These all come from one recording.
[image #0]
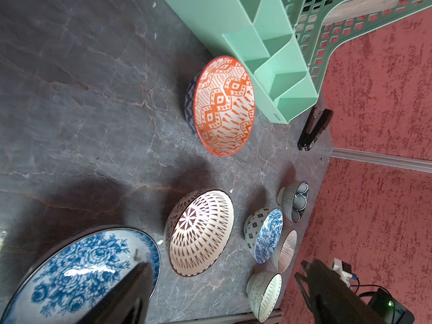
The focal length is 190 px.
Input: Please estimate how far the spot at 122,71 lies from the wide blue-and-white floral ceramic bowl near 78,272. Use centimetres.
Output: 19.9cm
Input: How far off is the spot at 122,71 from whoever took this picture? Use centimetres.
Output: 20.7cm
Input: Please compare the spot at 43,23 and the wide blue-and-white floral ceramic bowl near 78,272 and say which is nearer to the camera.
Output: the spot at 43,23
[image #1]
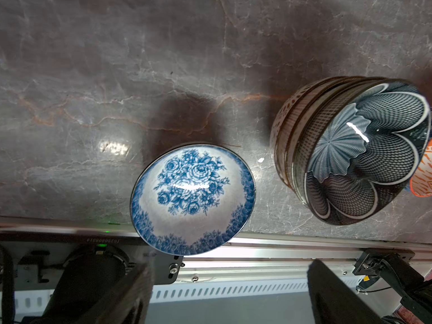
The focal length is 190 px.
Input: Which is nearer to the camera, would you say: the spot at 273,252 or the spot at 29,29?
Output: the spot at 29,29
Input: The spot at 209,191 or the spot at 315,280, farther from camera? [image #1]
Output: the spot at 209,191
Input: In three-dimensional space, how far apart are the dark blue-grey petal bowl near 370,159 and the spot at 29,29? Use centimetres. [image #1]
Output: 30.5cm
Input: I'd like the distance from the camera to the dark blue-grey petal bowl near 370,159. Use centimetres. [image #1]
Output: 17.7cm
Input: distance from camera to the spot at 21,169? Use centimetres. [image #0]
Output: 16.9cm
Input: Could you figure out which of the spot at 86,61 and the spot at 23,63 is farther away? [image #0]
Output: the spot at 86,61
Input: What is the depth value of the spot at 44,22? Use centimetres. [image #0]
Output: 16.3cm
